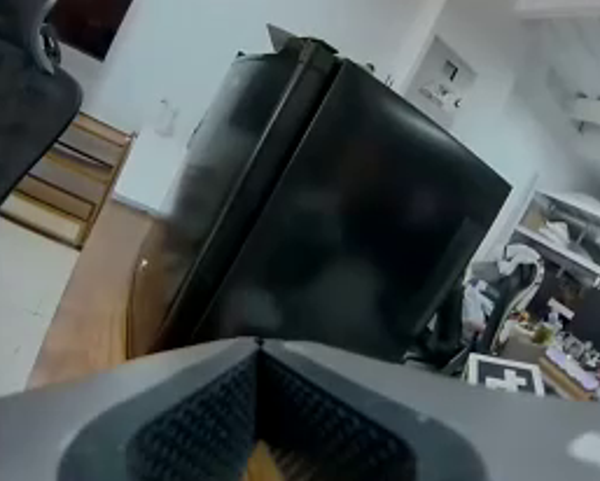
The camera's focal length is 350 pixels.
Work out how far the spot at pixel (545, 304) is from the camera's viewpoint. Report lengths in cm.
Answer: 251.8 centimeters.
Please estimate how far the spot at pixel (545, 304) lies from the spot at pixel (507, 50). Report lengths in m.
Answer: 1.902 meters.
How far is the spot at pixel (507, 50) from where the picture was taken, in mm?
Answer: 2153 millimeters.
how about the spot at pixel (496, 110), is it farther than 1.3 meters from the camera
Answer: Yes.
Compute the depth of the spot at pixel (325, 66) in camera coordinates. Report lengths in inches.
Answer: 12.2 inches.
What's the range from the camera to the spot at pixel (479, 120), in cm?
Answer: 230.0 centimeters.
